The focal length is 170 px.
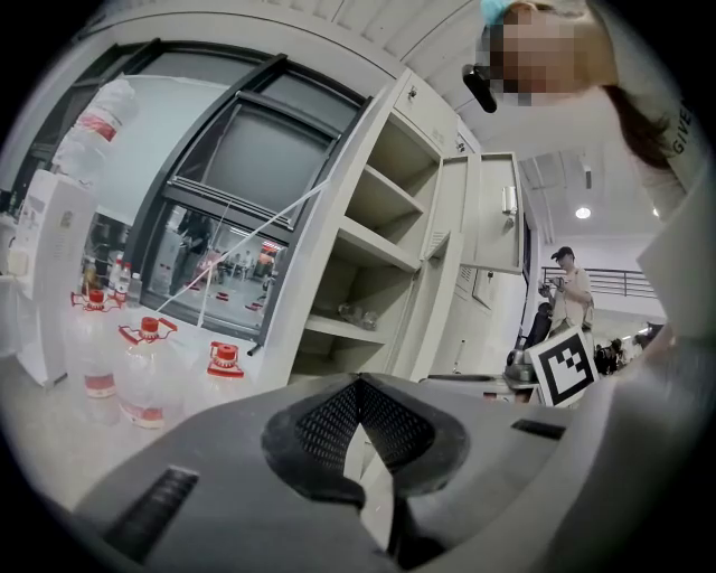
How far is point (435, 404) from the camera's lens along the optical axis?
6.7 cm

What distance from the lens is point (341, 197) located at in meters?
0.338

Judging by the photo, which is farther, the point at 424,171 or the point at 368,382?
the point at 424,171

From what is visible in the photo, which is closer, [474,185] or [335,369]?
[474,185]

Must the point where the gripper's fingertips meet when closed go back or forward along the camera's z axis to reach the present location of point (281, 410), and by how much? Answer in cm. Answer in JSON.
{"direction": "back", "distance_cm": 4.8}

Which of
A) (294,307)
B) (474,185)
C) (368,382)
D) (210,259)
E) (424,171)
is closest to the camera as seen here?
(368,382)

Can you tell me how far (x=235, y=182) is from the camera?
2.855ft

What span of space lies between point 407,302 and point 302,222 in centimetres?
79.6

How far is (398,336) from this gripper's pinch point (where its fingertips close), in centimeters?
37.0

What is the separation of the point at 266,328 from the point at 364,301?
0.626 meters

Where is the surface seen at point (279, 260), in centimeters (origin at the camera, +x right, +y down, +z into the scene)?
(-50.6, -16.7, 100.8)

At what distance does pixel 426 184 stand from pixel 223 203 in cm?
103.6

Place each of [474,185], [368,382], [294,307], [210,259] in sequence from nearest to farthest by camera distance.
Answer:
[368,382]
[294,307]
[474,185]
[210,259]

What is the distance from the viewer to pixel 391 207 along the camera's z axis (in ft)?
1.905

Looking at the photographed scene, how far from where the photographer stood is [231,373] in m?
0.406

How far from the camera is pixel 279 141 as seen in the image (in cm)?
93.2

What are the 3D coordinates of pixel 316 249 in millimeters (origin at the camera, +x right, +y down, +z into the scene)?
(-84, -74, 323)

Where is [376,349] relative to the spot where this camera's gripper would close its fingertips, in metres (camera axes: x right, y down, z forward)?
(0.047, 0.146, 0.404)

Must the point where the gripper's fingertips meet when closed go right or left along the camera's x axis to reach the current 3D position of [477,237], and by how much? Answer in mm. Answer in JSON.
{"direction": "right", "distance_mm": 298}

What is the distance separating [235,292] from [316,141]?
123.1 cm

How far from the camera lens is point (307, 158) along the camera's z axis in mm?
1032

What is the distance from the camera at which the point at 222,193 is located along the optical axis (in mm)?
731

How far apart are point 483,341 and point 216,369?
3.599 ft

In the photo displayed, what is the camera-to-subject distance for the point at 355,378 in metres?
0.102

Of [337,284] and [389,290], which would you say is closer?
[389,290]

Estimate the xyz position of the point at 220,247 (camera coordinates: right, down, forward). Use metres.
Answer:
(-0.826, -0.232, 0.838)

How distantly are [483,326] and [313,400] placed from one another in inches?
35.15
